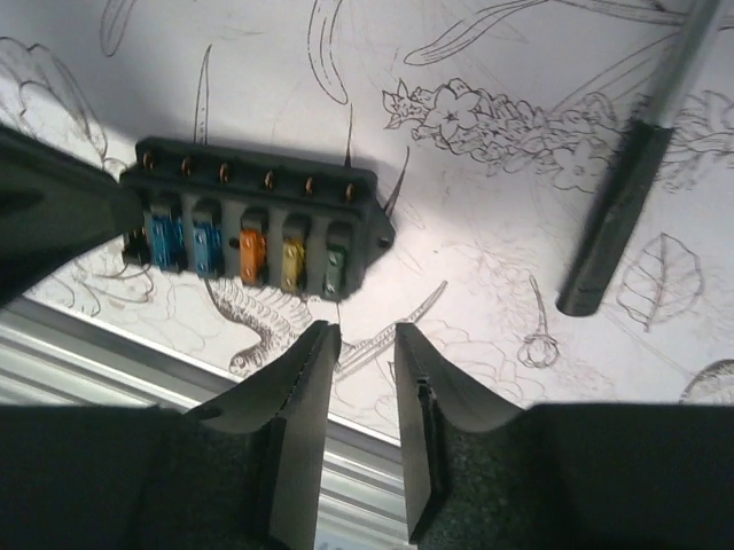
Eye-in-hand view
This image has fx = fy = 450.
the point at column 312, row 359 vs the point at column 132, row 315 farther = the point at column 132, row 315
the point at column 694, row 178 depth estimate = 164 mm
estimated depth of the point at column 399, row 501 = 305 mm
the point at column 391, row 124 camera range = 166 mm
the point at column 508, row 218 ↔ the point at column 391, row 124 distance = 60 mm
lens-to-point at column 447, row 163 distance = 171 mm
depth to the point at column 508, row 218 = 181 mm
